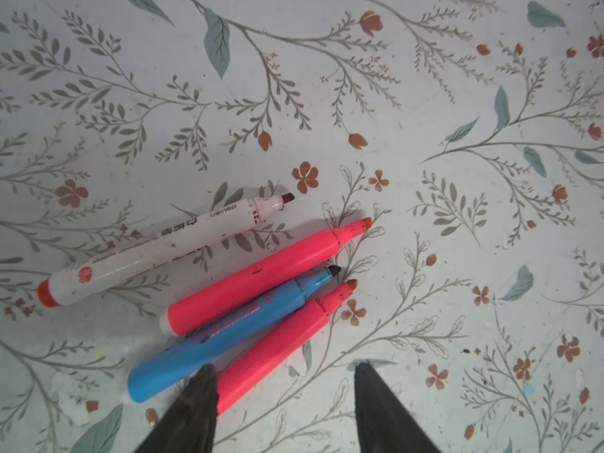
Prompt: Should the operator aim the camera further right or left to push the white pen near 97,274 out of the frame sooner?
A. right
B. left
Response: A.

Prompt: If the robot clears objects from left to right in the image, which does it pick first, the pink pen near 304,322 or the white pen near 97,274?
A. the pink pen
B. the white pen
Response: B.

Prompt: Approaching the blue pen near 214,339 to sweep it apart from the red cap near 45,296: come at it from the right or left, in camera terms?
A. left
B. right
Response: A.

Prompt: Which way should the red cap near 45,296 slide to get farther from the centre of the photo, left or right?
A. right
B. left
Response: B.

